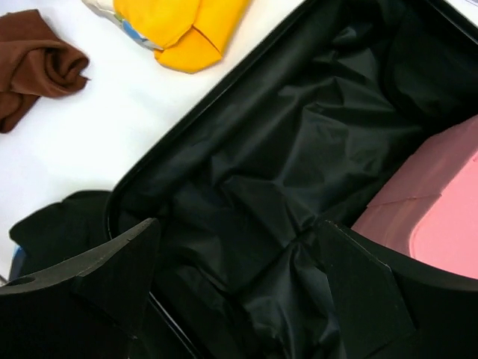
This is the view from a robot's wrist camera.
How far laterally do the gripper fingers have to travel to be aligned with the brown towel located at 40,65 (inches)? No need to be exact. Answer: My estimate is 11 inches to the left.
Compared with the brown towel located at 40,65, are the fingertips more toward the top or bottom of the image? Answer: The fingertips are nearer the bottom of the image than the brown towel located at 40,65.
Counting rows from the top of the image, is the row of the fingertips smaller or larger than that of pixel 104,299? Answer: The row number is smaller for the fingertips.
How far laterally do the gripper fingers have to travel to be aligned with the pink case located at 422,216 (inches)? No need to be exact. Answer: My estimate is 5 inches to the right.
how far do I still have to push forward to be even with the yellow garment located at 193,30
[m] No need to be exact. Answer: 0.32 metres in the pointing direction.
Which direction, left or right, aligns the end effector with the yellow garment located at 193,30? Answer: That's left.
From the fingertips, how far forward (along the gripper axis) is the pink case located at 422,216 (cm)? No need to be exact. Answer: Close to 4 centimetres.
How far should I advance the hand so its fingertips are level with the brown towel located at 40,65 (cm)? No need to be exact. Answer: The brown towel located at 40,65 is 31 centimetres ahead.
